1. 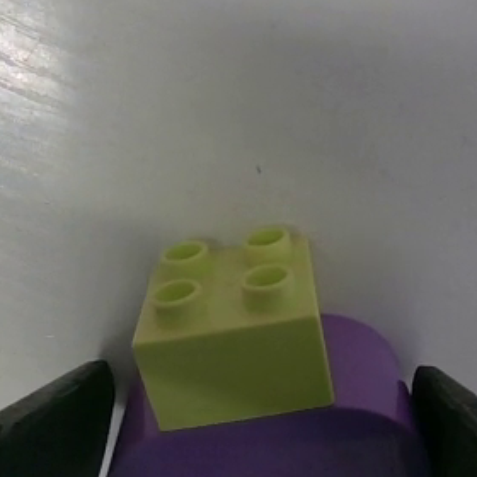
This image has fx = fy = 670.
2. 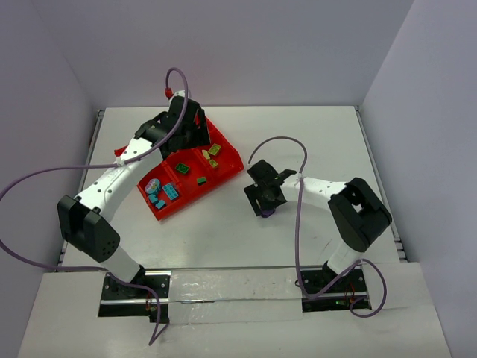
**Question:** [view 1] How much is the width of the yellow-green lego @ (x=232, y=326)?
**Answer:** 31 mm

